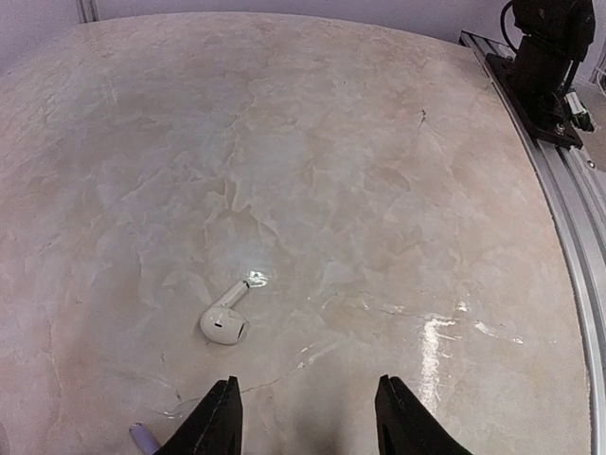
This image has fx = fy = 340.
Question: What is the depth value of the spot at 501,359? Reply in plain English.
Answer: Close to 131 mm.

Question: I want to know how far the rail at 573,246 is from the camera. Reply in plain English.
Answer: Approximately 175 mm.

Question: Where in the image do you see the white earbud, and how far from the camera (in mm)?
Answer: 228,314, 131 mm

